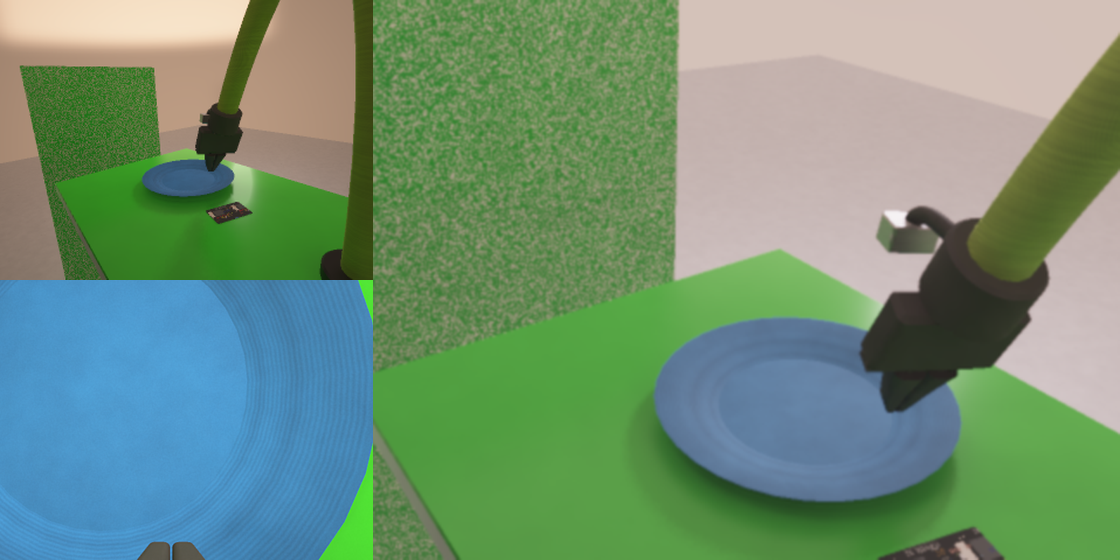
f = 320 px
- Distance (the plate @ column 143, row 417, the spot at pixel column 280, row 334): 7.9 centimeters.
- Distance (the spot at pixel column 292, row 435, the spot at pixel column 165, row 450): 6.2 centimeters.
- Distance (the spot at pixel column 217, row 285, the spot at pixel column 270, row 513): 11.6 centimeters.
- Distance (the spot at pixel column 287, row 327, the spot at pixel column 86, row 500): 13.2 centimeters.
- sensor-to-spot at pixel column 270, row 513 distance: 15.0 centimeters.
